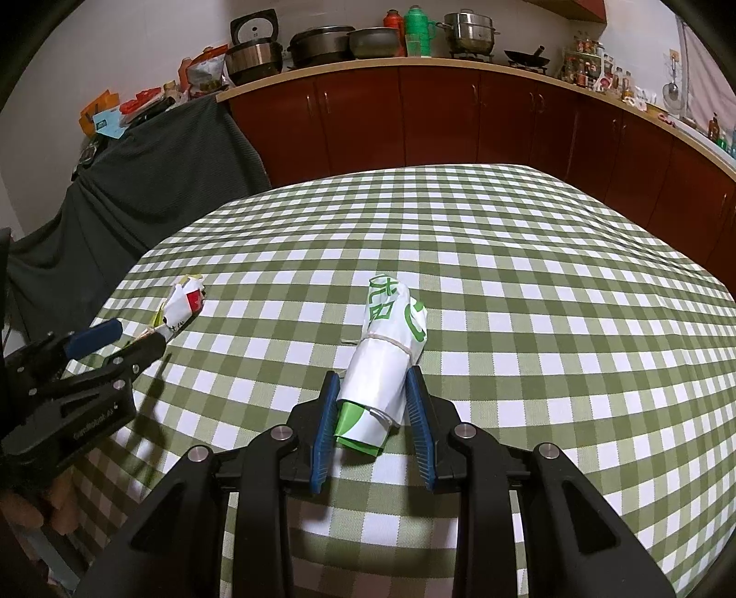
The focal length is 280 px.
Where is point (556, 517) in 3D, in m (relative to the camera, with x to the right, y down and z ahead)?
(0.042, 0.048, 0.041)

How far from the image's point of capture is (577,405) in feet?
0.374

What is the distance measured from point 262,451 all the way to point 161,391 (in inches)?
5.22

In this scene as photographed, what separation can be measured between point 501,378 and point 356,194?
27.2 cm

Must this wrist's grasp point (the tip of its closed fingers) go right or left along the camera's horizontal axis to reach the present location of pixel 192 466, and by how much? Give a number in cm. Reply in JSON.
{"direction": "left", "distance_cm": 5.1}

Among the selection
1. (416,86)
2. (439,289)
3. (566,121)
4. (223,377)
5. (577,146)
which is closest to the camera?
(223,377)

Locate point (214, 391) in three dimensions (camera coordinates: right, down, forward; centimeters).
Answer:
(-9.2, 4.8, 14.2)

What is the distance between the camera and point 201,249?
249 millimetres

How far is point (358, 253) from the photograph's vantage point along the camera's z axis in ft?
0.679

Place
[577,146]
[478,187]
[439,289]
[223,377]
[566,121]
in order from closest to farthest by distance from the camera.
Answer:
[223,377] → [439,289] → [478,187] → [566,121] → [577,146]

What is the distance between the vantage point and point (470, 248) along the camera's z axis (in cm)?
20.5

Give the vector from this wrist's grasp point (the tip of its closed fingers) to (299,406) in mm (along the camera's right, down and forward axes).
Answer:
(-27, -2, -36)

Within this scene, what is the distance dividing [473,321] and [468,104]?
1294mm

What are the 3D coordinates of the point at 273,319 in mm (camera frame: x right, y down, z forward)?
(-63, 6, 173)

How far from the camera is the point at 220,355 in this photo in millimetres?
159

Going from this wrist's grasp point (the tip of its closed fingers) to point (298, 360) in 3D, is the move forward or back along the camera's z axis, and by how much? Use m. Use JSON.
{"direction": "forward", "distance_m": 0.023}

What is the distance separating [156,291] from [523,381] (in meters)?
0.295

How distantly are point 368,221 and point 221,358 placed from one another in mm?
179

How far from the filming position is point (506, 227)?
0.245m

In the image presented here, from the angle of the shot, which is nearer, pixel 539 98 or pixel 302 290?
pixel 302 290

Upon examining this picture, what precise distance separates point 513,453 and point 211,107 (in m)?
1.308

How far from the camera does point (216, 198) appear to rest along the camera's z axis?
1044mm

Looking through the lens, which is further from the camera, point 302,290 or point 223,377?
point 302,290

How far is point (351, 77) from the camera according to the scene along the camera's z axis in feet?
2.752

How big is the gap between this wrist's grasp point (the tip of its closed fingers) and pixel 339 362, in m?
0.029

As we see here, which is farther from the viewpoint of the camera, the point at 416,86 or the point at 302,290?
the point at 416,86

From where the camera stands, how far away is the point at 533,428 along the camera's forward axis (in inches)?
4.40
